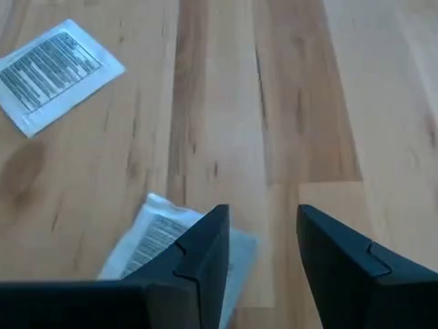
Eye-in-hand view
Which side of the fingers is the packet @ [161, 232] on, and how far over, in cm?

4.1 cm left

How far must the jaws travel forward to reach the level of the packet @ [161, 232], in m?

around 0.009 m

